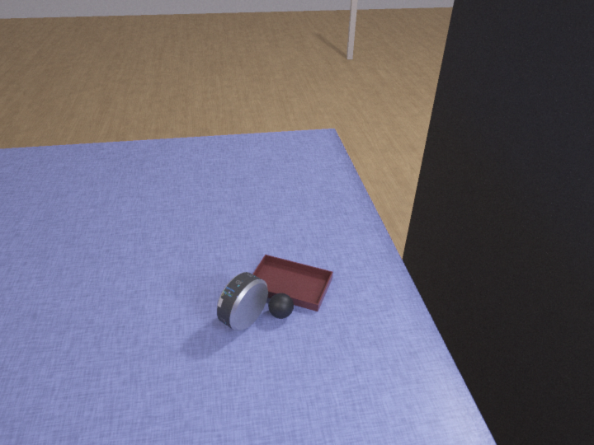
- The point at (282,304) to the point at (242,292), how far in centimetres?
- approximately 7 centimeters
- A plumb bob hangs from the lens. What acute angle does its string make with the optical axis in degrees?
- approximately 53 deg
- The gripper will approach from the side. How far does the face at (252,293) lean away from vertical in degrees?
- approximately 1 deg
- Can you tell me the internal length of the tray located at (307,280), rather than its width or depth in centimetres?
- approximately 12 centimeters
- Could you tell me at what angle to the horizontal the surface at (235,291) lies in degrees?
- approximately 25 deg
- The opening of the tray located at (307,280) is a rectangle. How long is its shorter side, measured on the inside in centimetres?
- approximately 8 centimeters
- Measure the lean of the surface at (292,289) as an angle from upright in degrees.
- approximately 90 deg
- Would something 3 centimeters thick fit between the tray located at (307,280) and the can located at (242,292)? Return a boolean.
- false
